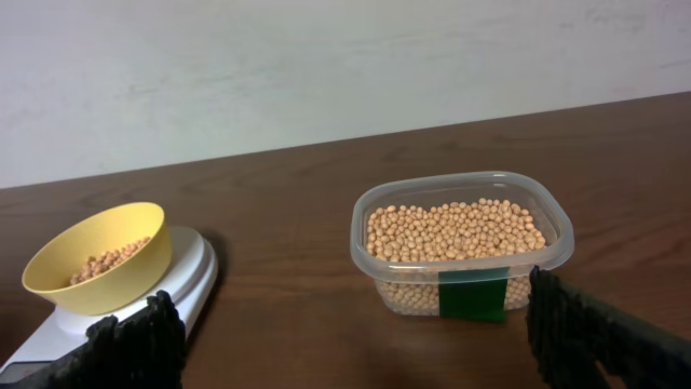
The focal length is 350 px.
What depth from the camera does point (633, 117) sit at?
1.672 ft

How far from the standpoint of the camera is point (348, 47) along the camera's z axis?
531 millimetres

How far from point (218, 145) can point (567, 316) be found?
0.634m

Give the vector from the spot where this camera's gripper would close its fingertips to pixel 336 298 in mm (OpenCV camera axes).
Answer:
(-5, 62, 226)

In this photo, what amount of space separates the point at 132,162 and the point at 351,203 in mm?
472

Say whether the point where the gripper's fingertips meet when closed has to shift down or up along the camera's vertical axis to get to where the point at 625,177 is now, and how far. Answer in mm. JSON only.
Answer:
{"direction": "up", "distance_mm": 52}

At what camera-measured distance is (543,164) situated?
0.447m

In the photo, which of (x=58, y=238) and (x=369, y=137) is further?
(x=369, y=137)

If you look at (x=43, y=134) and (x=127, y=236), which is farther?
(x=43, y=134)

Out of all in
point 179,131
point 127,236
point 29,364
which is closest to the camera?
point 29,364

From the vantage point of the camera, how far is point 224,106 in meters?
0.594

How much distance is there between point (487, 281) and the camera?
0.237 metres

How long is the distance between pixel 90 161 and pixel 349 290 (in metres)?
0.620

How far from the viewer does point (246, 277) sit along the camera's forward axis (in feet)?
1.202

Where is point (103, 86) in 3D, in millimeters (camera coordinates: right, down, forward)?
(-404, -179, 586)

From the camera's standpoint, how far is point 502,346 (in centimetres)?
25.4

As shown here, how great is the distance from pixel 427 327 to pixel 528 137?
0.368m

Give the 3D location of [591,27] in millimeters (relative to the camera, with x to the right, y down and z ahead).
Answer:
(359, -238, 500)

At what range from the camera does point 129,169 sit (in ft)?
2.216

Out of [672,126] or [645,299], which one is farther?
[672,126]

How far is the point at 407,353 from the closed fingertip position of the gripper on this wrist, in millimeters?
196

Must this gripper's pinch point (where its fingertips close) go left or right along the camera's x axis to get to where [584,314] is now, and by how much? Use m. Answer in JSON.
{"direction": "right", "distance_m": 0.050}

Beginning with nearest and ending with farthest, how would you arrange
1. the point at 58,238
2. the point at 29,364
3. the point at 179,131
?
the point at 29,364 → the point at 58,238 → the point at 179,131

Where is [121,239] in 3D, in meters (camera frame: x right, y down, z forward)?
(-0.237, 0.050, 0.374)

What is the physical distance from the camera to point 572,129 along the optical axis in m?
0.514

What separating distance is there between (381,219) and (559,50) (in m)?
0.426

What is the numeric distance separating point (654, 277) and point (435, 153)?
11.58 inches
